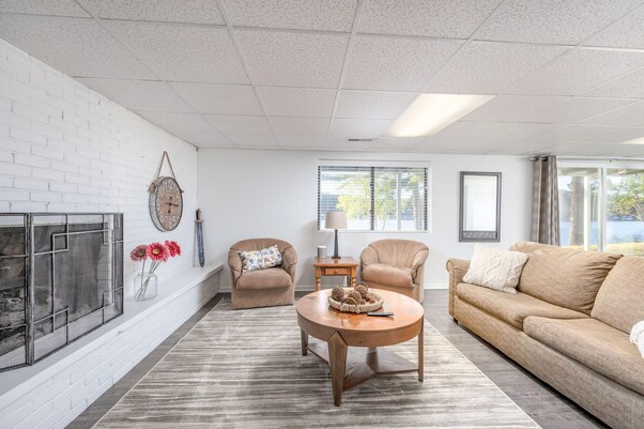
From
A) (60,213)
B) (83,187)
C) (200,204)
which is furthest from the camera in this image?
(200,204)

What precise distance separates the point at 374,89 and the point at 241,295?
9.32ft

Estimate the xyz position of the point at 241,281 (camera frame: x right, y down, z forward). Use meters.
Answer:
(-0.99, 0.83, 3.56)

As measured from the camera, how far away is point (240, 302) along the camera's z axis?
12.0 ft

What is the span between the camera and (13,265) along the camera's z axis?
1.63 meters

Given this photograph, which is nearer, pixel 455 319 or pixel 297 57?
pixel 297 57

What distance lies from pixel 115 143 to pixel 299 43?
199cm

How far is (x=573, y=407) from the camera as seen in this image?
1835mm

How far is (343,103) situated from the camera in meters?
2.53

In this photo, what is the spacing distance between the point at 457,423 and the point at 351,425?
64cm

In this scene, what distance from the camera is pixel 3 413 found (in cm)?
136

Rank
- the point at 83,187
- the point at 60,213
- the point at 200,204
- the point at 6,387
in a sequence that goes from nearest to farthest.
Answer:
the point at 6,387 → the point at 60,213 → the point at 83,187 → the point at 200,204

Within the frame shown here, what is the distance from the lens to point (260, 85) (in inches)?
87.0

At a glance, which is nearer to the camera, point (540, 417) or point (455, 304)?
point (540, 417)

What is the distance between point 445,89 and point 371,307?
1.79 metres

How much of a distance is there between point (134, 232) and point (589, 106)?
14.6 feet

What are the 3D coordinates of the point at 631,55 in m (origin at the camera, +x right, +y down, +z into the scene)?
(1.88, -0.97, 1.69)

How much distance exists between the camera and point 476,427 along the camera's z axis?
1.66 meters

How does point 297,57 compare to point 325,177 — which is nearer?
point 297,57

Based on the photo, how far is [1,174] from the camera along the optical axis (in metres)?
1.64

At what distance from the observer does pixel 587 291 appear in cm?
230

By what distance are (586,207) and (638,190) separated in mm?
1033

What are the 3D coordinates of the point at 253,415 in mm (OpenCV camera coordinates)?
(-422, 1235, 1767)
